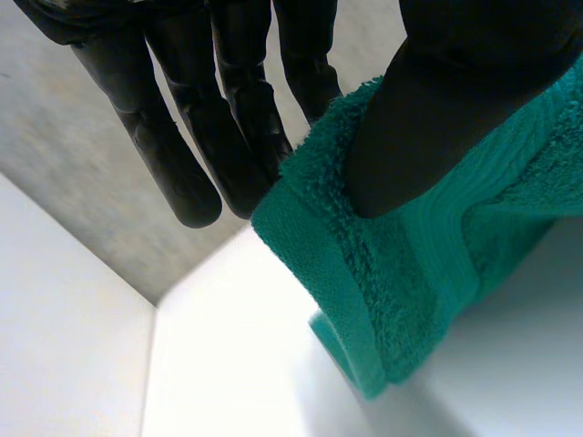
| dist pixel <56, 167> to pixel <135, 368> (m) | 0.38 |
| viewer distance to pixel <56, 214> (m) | 0.65 |
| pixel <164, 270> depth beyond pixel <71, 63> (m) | 0.15 |
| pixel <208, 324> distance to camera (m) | 0.55 |
